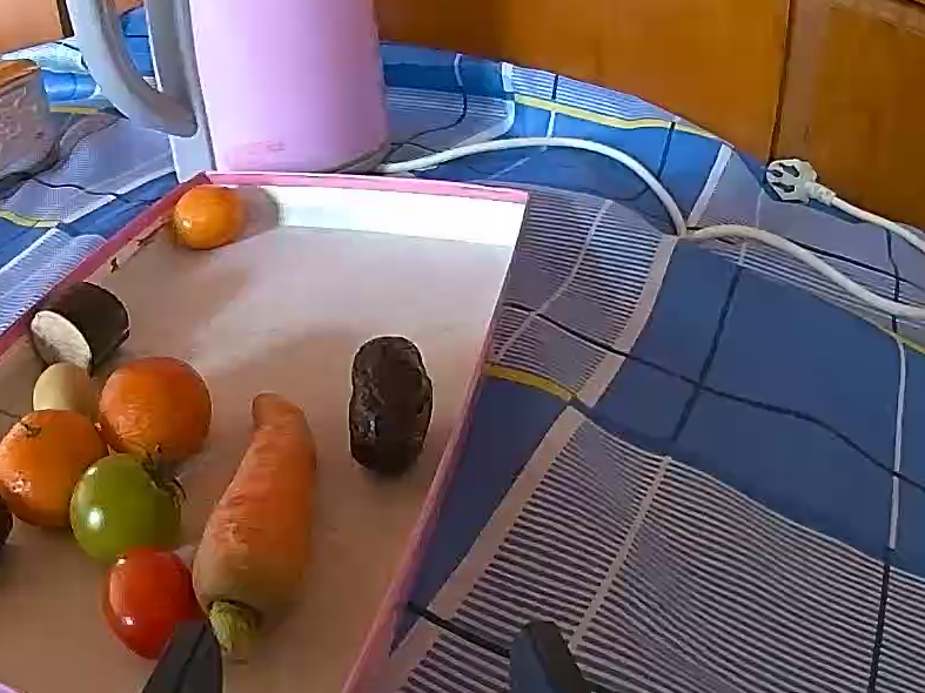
### After releasing the red tomato at [147, 586], which way in the camera image should the wrist move to get to the dark wrinkled fruit at [389, 411], right or left?
right

### If you crop this photo a little at a time from the top edge, which of the dark wrinkled fruit at [389, 411] or the red tomato at [147, 586] gets cut off first?
the dark wrinkled fruit

### Reading the image from its top edge downward, does the orange fruit at [49, 448] come before the red tomato at [147, 586]?
yes

### Sweeping a vertical line from the image's left edge toward its right, would it reach the dark wrinkled fruit at [389, 411] before the red tomato at [147, 586]?
no

### Suppose the orange fruit at [49, 448] gets nudged to the left in the picture; would it end up more centred?
no

